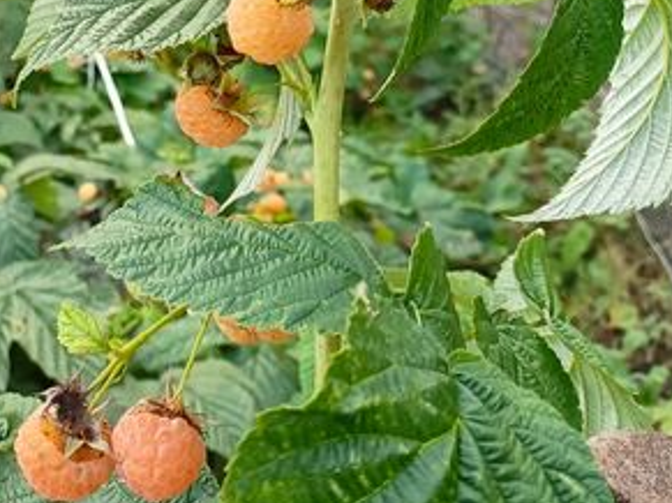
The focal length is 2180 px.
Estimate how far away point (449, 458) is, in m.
0.382
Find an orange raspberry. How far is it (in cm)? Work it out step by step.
Location: (65, 446)
Opposite edges: (63, 384), (65, 499)
Span in the image = sqrt((65 - 63)**2 + (499 - 384)**2) = 115 px
Physical span ~ 2.4 cm
Distance = focal length * physical span / span in the image = 2180 * 2.4 / 115 = 45.5 cm
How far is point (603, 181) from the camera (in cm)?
46.9
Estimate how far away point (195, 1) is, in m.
0.468
